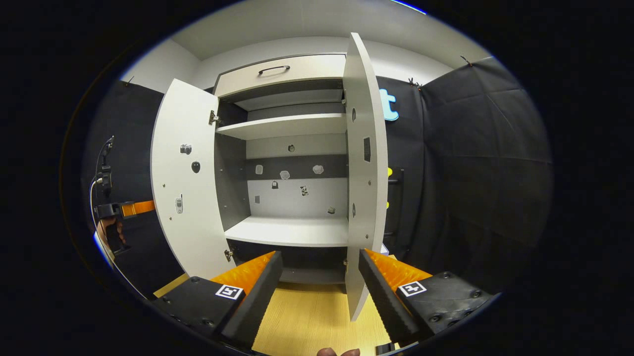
- depth from camera for the point at [405, 98]
Give it in millimetres. Digits only.
= 796
- Can you tell how far the point at [437, 183] is from the camera, in millimetres? Digits only.
= 743
- Depth of the point at [404, 252] from the viewer, in millimetres? Digits only.
= 912
- How far off is the point at [238, 106] from whoever took this picture, in millimetres? Digits only.
= 558
- Camera-to-point at [416, 261] range, in millimetres? Digits only.
= 813
- please estimate depth for the point at [238, 248]
Give it in millimetres. Digits only.
= 554
- Estimate how far from the lens the point at [331, 161] is. Give it in millimetres. Digits only.
= 699
